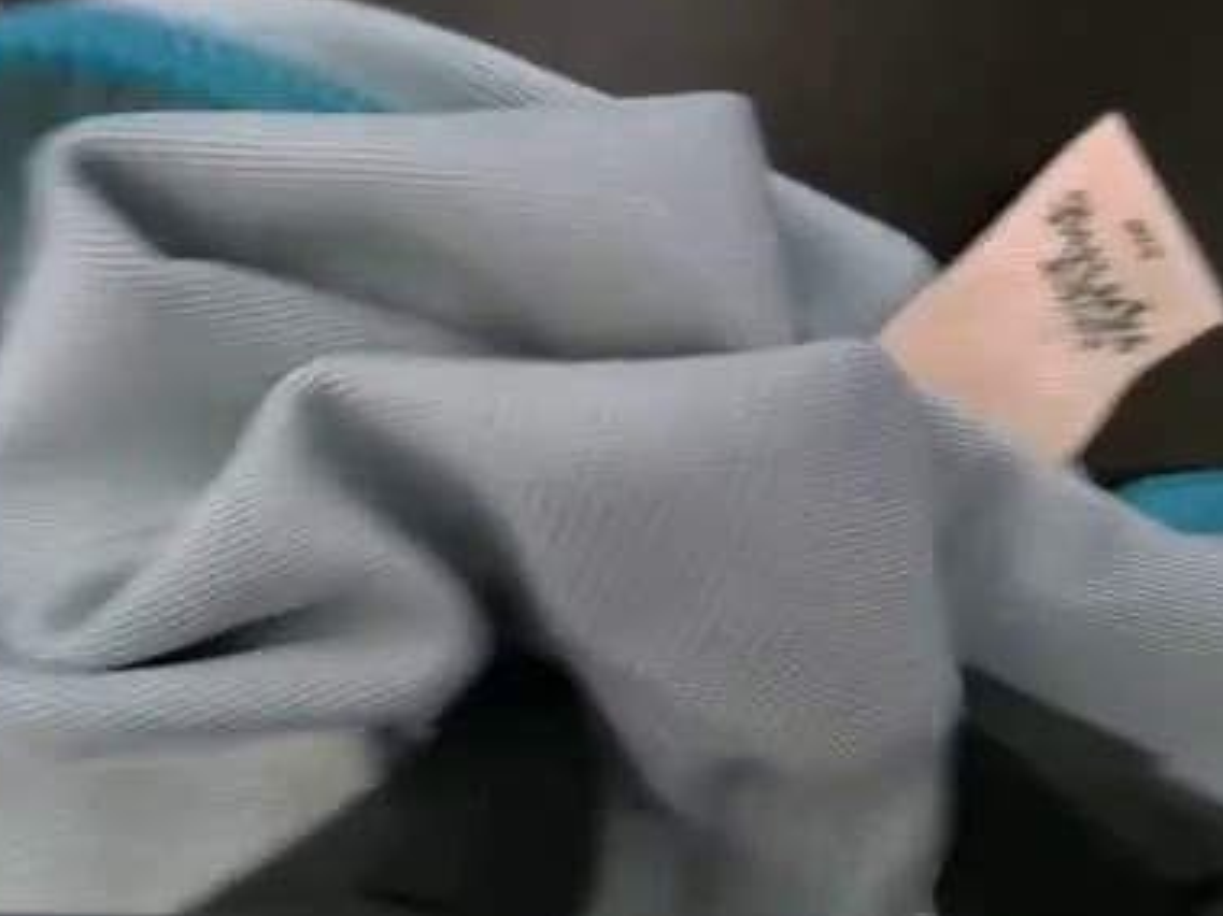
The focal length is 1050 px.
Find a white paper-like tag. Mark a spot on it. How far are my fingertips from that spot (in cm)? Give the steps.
Where the fingertips would meet: pixel (728, 707), depth ≈ 11.0 cm
White paper-like tag: pixel (1079, 291), depth ≈ 10.2 cm
Forward = object depth − fingertip depth = 10.2 − 11.0 = -0.8 cm
Right of the fingertips ≈ 3.4 cm
Down from the fingertips ≈ -4.2 cm
Distance = √(forward² + right² + down²) = √((-0.8)² + 3.4² + (-4.2)²) = 5.5 cm
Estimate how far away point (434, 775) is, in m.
0.075
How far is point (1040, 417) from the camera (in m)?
0.102
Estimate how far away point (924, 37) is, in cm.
9.9
